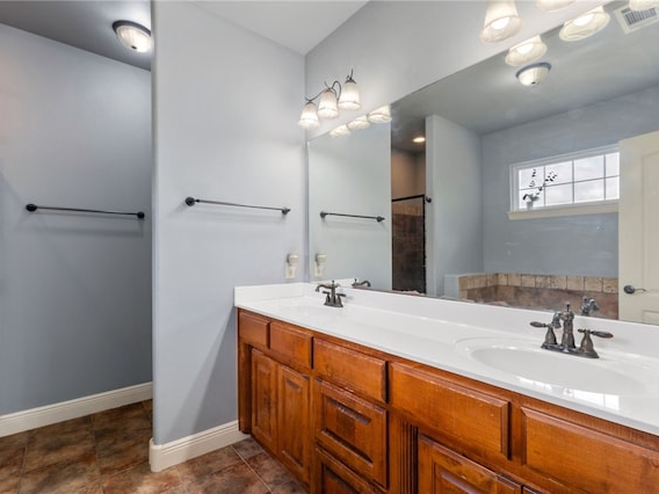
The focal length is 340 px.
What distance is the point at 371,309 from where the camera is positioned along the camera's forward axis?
1840 millimetres

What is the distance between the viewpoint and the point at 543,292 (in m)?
1.21

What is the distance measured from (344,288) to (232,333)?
2.39ft

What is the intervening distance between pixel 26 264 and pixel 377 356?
2.36 m

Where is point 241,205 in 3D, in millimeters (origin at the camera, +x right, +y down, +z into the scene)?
(-530, -250, 2057)

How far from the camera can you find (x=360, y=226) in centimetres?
208

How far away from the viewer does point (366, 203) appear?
80.5 inches

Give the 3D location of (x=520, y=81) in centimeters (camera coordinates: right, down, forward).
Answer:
(74, -64, 129)

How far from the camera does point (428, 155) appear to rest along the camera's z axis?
5.37ft

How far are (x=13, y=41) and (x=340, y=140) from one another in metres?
2.13

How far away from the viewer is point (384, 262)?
1882mm

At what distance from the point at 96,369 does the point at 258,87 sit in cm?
224

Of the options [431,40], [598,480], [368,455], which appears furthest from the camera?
[431,40]

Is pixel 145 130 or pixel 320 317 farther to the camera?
pixel 145 130

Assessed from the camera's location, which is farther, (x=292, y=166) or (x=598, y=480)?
(x=292, y=166)

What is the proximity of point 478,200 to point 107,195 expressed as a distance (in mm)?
2495

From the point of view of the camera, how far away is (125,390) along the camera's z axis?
8.23 ft

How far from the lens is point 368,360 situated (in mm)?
1168

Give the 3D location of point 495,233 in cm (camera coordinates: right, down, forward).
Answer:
(69, -5, 137)

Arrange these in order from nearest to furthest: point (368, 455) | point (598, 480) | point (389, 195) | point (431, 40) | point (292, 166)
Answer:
1. point (598, 480)
2. point (368, 455)
3. point (431, 40)
4. point (389, 195)
5. point (292, 166)

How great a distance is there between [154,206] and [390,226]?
4.18 feet

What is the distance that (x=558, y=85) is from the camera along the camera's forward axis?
3.91ft
